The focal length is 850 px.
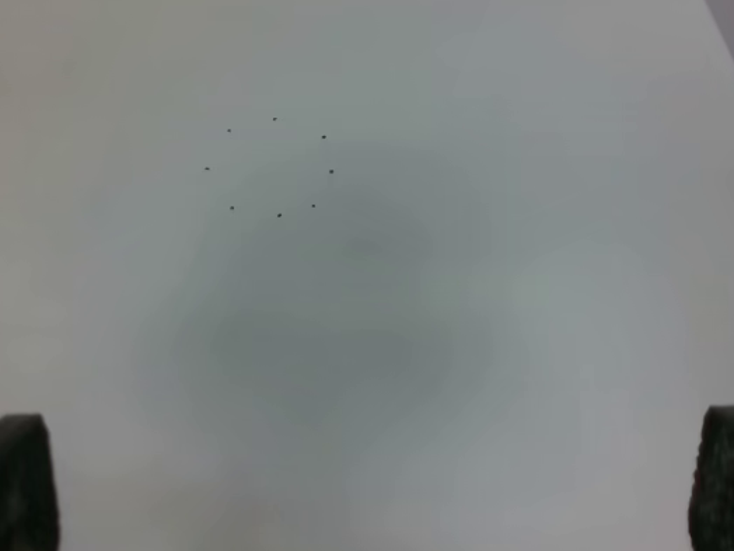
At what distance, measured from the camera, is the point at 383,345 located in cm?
42.9

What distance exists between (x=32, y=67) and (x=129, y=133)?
0.096 meters

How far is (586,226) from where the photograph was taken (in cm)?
48.8

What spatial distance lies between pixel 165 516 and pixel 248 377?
0.249 ft

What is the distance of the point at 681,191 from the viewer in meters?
0.509

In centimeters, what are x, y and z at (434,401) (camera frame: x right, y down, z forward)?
(3.2, 6.0, 41.0)

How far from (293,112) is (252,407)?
0.215 meters

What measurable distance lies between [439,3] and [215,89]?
0.608 feet

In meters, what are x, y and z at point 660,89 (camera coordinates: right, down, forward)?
(0.193, -0.123, 0.570)

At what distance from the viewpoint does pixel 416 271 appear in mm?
461

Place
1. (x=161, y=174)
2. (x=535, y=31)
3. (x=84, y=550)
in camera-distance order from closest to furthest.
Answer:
(x=84, y=550) < (x=161, y=174) < (x=535, y=31)

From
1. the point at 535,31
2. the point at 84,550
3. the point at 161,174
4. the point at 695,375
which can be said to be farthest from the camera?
the point at 535,31

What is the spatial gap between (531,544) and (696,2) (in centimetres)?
45.0

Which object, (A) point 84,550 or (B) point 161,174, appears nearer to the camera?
(A) point 84,550

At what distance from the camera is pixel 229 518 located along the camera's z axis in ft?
1.211

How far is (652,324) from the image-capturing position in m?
0.445

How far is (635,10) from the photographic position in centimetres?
62.8

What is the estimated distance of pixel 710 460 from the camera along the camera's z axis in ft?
0.415

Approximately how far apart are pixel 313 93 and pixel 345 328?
19.0 centimetres

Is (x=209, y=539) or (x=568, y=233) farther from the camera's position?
(x=568, y=233)

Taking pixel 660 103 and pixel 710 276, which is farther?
pixel 660 103

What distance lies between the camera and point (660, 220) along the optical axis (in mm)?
493

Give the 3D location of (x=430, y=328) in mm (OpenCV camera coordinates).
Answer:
(33, 27, 437)
